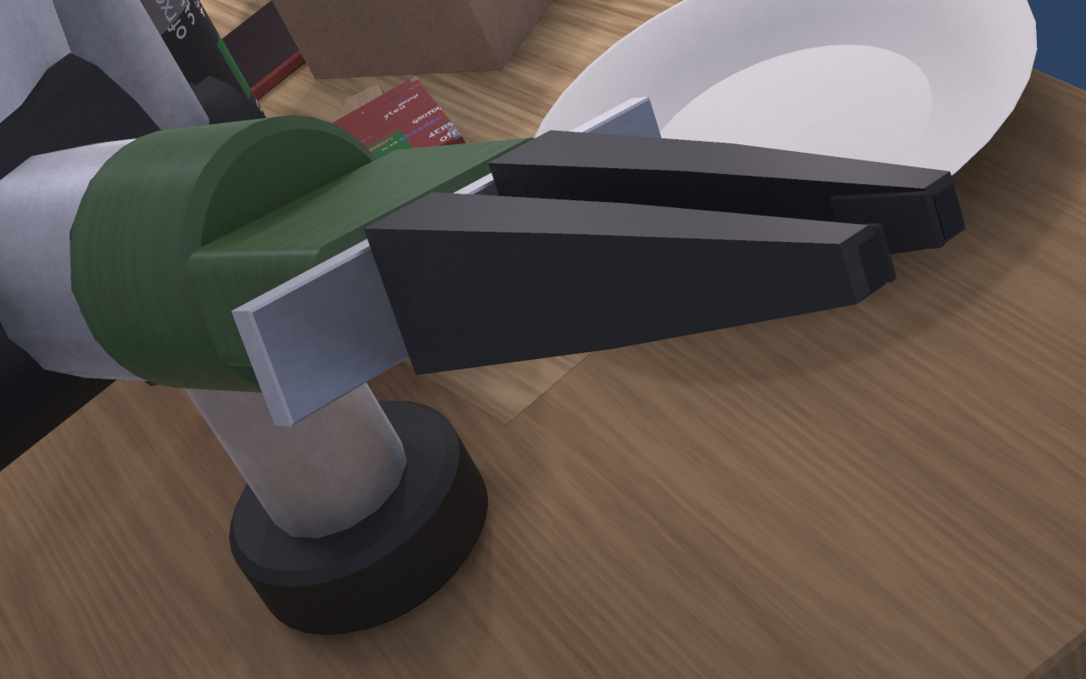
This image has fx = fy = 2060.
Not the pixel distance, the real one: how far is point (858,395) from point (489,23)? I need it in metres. About 0.359 m
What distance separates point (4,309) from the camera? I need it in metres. About 0.477 m
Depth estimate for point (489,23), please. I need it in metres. About 1.029 m
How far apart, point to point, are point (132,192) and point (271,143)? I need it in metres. About 0.033 m
